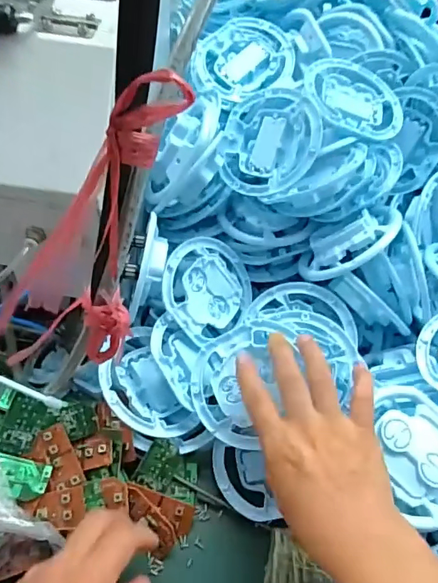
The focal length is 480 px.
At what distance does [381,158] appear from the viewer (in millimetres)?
474

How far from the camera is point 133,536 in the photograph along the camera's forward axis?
1.016 feet

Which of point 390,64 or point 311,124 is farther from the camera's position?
point 390,64

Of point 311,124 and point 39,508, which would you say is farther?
point 311,124

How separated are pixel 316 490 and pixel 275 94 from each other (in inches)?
13.80

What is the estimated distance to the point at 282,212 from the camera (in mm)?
462

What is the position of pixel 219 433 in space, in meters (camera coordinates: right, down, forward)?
(0.000, 0.117, 0.391)

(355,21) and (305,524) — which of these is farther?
(355,21)

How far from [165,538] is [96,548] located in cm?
9.7

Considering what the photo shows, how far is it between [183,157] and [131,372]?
0.643 feet

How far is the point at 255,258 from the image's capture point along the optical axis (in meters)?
0.49

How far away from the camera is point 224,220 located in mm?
490

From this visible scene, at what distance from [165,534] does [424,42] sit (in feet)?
1.74

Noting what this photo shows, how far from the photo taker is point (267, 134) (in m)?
0.46

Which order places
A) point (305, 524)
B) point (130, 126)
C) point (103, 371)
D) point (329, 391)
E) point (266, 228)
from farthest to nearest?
point (266, 228) > point (103, 371) > point (329, 391) > point (305, 524) > point (130, 126)

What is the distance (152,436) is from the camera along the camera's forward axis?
15.64 inches

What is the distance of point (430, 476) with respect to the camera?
14.09 inches

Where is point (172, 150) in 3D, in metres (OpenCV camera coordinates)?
(-0.041, -0.123, 0.417)

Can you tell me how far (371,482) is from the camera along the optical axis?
1.013ft

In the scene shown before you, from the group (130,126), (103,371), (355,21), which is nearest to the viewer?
(130,126)

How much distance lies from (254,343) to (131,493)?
15.8cm

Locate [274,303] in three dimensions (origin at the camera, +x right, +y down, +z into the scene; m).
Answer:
(0.052, 0.011, 0.450)

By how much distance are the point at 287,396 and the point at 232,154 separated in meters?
0.26
